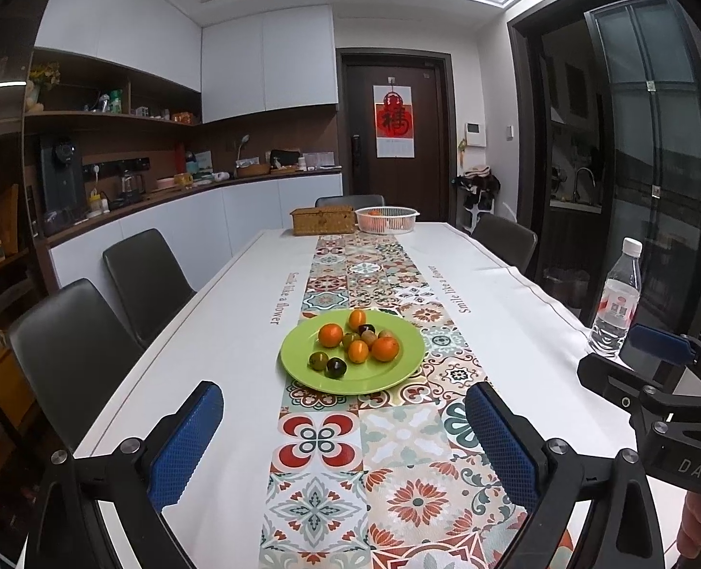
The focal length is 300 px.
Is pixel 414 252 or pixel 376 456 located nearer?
pixel 376 456

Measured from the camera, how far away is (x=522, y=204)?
71.09 inches

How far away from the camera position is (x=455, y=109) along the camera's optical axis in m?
2.098

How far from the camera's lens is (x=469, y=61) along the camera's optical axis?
1.911m

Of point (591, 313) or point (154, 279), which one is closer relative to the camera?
point (154, 279)

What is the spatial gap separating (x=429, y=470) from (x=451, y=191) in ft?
8.167

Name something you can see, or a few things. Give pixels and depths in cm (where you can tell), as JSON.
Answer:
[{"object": "woven box", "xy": [323, 219], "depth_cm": 118.8}, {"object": "water bottle", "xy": [614, 300]}, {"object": "white slotted basket", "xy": [386, 220], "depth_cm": 113.5}, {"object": "green plate", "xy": [395, 372], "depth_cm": 39.2}]

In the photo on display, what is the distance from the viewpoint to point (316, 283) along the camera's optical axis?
73.3 cm

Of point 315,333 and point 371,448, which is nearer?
point 371,448

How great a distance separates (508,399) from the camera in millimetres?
339

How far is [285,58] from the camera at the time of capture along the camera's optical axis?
5.401ft

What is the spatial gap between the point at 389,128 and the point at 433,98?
20.33 inches

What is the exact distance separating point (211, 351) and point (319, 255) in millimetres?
542

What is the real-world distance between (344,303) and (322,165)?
187.6 cm

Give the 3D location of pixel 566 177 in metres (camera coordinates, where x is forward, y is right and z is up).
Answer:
(2.206, 2.103, 1.071)

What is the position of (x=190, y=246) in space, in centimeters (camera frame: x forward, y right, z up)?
(150.7, -90.2, 22.3)

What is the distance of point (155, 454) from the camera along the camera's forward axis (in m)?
0.060

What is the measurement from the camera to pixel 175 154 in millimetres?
1933
